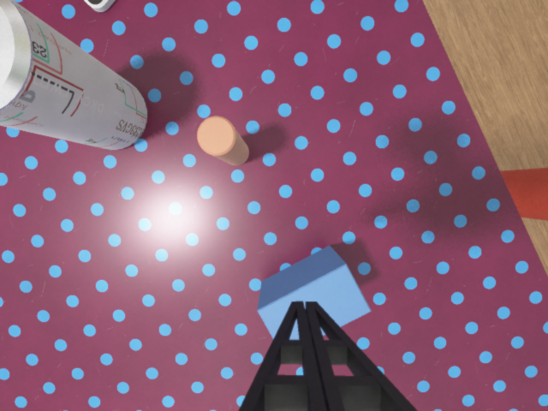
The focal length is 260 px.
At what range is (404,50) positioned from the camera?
23.7cm

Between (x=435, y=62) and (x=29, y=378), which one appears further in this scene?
(x=29, y=378)

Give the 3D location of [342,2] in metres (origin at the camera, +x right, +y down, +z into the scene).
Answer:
(0.062, -0.185, 0.235)

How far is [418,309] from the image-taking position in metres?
0.255

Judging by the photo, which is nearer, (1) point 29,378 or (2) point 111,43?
(2) point 111,43

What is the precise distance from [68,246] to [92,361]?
121mm

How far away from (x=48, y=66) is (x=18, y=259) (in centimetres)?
21.9

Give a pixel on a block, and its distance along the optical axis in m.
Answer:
(312, 284), 0.191 m

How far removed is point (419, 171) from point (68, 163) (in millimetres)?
335

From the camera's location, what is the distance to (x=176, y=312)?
0.845 ft

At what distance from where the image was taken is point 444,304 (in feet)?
0.834

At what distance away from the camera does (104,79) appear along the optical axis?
0.593 feet

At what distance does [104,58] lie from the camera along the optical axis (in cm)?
24.0

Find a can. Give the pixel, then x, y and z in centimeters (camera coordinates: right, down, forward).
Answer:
(62, 86), at (-12.0, -6.8, 14.7)

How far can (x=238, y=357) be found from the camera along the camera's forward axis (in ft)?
0.854

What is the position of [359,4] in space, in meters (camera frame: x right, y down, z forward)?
(0.078, -0.183, 0.235)

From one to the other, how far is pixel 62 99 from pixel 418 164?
0.278m

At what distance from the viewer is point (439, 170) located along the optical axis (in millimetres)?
245

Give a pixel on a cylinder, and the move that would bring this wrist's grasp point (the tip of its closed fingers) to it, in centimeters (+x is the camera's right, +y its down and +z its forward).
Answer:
(222,140), offset (-4.5, -8.3, 5.8)
